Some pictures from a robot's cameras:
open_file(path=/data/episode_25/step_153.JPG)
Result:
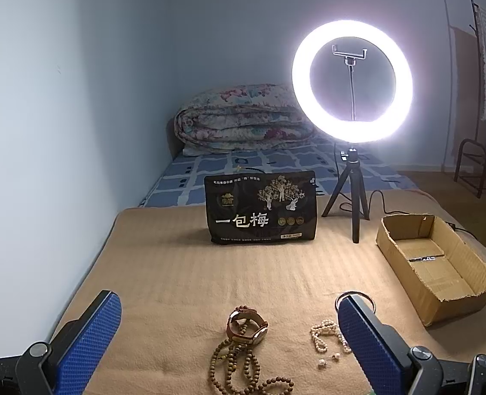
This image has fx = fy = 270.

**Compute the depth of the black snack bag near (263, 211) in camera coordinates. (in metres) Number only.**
0.558

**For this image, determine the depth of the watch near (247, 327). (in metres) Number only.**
0.366

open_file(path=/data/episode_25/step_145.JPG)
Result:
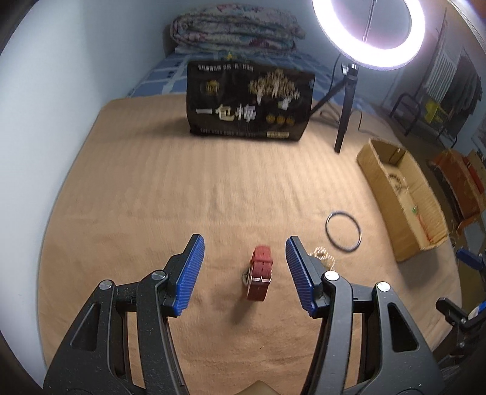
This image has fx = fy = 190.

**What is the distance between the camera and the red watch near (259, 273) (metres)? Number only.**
0.169

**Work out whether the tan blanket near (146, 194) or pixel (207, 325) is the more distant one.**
tan blanket near (146, 194)

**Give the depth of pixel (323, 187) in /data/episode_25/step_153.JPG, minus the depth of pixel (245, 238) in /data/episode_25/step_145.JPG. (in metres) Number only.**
0.619

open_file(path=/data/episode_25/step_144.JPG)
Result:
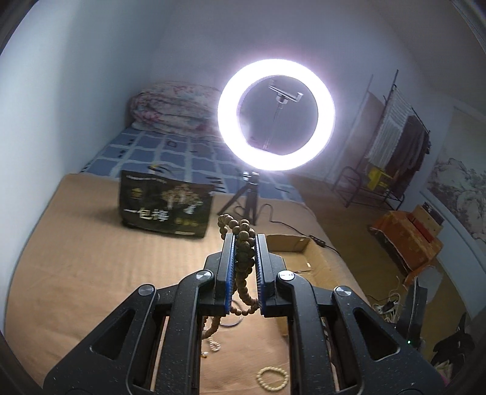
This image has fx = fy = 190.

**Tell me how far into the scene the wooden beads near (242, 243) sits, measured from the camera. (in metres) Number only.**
0.119

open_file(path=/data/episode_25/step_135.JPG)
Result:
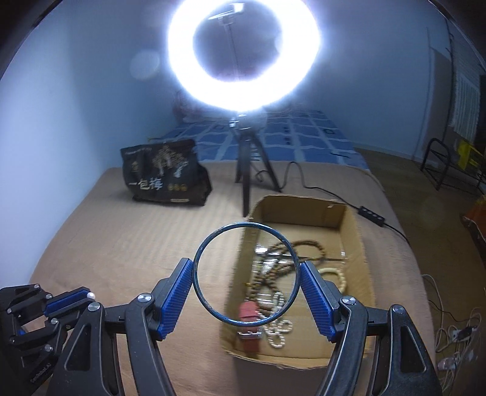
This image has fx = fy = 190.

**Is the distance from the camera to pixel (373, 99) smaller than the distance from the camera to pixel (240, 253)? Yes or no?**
No

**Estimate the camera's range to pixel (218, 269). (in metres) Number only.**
0.296

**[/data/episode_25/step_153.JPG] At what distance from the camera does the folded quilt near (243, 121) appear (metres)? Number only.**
1.254

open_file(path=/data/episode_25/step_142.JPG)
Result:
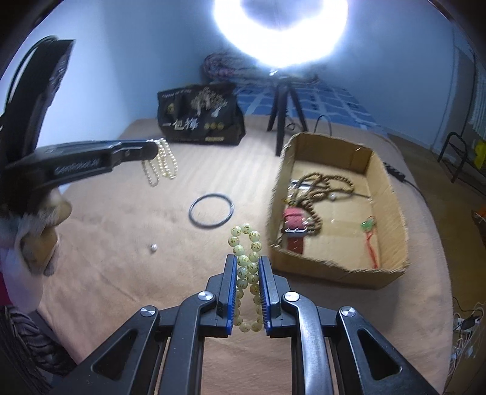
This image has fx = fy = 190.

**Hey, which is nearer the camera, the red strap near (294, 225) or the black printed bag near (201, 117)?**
red strap

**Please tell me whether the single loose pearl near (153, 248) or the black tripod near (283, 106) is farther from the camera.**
black tripod

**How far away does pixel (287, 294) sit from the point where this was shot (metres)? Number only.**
0.080

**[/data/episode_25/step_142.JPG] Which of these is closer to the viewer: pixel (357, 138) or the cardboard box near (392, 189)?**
cardboard box near (392, 189)

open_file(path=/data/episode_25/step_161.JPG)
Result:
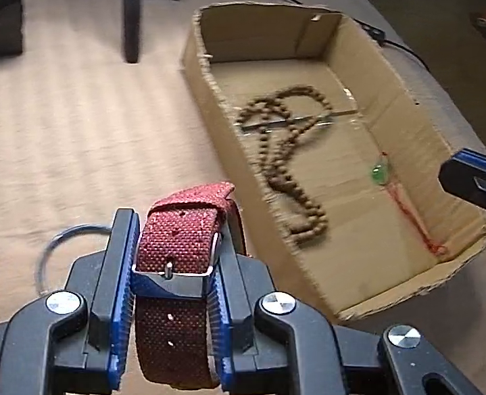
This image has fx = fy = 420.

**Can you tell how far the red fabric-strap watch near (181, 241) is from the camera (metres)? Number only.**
0.100

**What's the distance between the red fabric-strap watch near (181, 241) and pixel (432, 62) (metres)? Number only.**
1.305

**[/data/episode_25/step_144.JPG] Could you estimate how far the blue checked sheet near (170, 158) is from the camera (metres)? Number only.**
0.809

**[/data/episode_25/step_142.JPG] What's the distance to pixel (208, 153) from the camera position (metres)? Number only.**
0.412

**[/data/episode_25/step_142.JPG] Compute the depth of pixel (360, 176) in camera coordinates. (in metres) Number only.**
0.319

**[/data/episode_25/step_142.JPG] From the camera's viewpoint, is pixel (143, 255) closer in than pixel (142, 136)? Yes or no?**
Yes

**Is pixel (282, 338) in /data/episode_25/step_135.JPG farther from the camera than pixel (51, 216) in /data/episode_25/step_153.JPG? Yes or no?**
No

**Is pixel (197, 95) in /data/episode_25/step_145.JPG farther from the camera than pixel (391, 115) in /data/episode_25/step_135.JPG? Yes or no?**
No

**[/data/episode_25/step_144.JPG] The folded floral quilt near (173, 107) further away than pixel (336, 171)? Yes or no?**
No

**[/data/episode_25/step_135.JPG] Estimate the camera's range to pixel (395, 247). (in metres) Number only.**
0.285

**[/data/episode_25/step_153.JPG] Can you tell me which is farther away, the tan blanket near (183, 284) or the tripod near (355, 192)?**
tripod

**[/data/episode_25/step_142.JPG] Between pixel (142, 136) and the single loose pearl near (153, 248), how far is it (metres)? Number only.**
0.475

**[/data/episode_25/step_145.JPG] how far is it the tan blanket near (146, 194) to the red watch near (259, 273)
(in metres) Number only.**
0.205

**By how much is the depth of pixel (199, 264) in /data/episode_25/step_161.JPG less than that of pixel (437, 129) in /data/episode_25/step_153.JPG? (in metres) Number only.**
1.652

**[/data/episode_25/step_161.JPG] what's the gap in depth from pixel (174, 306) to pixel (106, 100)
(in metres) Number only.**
0.219

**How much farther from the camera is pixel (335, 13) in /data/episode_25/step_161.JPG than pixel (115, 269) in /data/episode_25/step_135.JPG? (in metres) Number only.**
0.074

